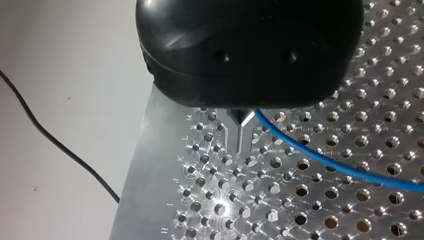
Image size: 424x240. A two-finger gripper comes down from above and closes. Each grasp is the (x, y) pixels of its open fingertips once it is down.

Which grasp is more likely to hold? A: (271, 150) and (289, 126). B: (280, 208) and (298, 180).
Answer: A

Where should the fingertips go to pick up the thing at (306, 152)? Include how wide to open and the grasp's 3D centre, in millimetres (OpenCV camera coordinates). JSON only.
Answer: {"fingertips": [[265, 128], [363, 187]], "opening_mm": 84, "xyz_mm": [72, 20, 231]}

